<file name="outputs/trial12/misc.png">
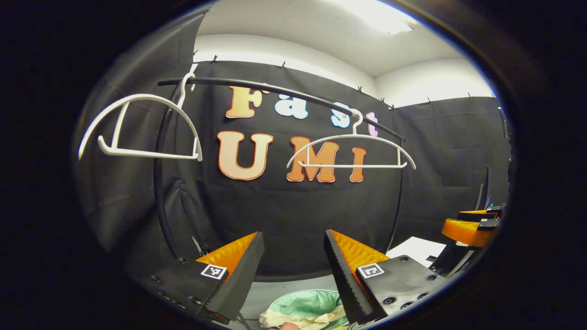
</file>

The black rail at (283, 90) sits 30.5 centimetres from the camera.
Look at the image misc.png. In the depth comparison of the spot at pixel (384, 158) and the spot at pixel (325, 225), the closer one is the spot at pixel (325, 225).
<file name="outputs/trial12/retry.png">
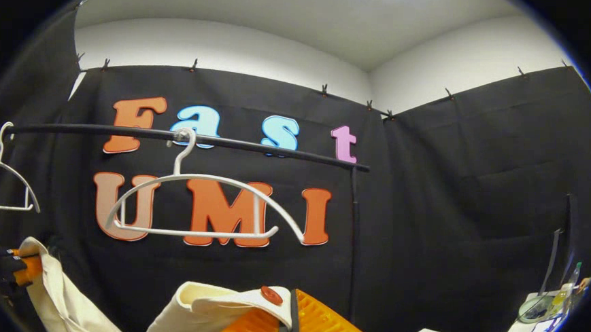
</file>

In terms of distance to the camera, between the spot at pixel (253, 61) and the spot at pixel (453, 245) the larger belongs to the spot at pixel (253, 61).
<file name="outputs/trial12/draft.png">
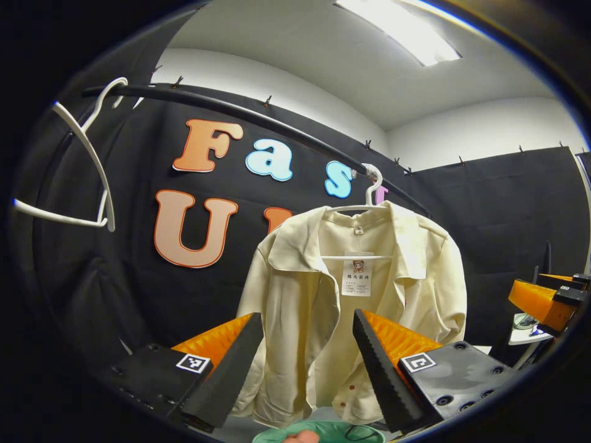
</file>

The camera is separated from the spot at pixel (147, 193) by 62.8 centimetres.
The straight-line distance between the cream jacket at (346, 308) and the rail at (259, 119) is 35.8 centimetres.
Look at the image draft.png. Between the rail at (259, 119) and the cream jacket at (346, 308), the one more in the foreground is the rail.
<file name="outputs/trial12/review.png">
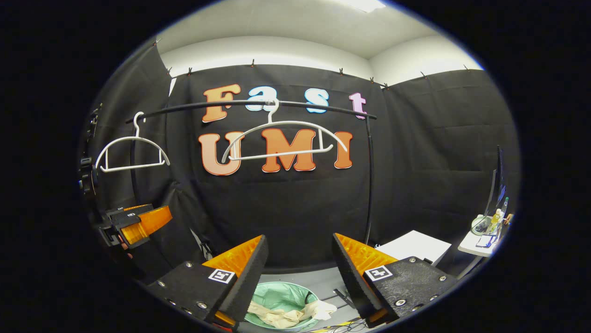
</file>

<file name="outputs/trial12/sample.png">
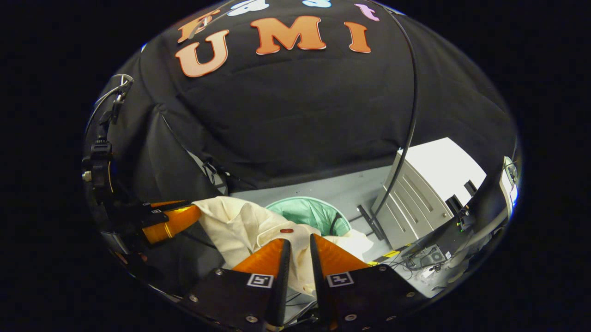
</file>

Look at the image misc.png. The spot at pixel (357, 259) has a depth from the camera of 8.1 centimetres.
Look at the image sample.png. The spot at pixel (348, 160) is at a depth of 105.0 centimetres.
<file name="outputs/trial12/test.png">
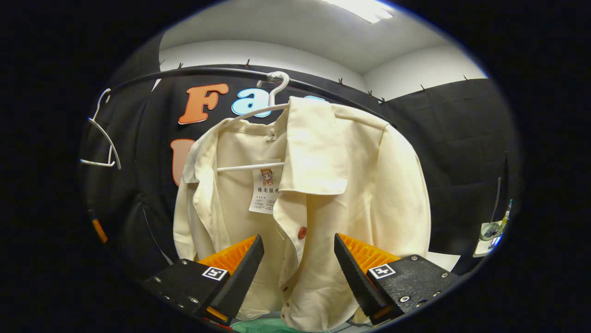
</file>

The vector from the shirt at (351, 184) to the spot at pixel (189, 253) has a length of 33.0 centimetres.
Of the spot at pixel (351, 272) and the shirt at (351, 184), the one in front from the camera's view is the spot at pixel (351, 272).
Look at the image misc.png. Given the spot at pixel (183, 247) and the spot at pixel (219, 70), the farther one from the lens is the spot at pixel (219, 70).
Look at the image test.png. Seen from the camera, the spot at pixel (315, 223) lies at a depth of 17.6 centimetres.
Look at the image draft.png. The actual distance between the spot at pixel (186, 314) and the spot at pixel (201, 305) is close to 8.3 centimetres.
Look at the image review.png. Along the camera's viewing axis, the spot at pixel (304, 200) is 102.5 centimetres out.
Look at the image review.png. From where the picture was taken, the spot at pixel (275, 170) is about 101.3 centimetres away.
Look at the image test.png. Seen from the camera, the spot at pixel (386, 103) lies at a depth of 127.9 centimetres.
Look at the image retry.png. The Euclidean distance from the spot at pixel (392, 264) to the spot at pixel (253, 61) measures 235.3 centimetres.
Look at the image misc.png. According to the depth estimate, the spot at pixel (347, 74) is 154.0 centimetres from the camera.
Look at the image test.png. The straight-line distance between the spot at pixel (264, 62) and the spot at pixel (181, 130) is 165.3 centimetres.
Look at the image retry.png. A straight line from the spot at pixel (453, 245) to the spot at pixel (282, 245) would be 96.8 centimetres long.
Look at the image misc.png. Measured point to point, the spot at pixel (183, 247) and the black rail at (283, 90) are 104.1 centimetres apart.
